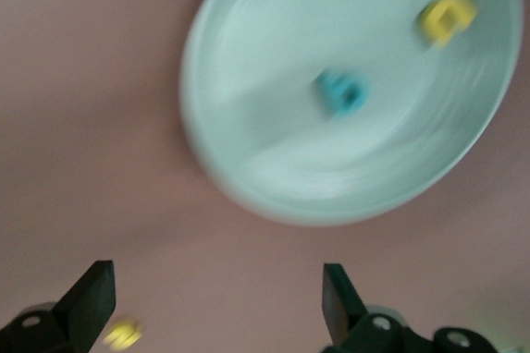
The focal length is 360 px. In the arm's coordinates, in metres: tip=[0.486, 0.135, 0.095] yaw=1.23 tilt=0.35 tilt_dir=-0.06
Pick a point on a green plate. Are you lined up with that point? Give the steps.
Green plate: pixel (252, 29)
Spot straight below the gripper: (213, 162)
Offset right in the picture ≈ 0.028 m
Offset up in the picture ≈ 0.093 m
Picture right, in the arm's axes = (cos(yaw), sin(yaw)) = (cos(1.23), sin(1.23)) = (0.334, 0.942)
Picture up, in the arm's axes = (-sin(yaw), cos(yaw)) = (-0.942, 0.334)
Move = offset right × picture right + offset up × picture up = 0.028 × (0.334, 0.942) + 0.093 × (-0.942, 0.334) = (-0.078, 0.057) m
New position = tip + move = (0.486, 0.135) + (-0.078, 0.057) = (0.408, 0.192) m
Distance to move = √((-0.078)² + 0.057²) = 0.097 m
Lined up (within 0.02 m)? 0.097 ≥ 0.02, so no
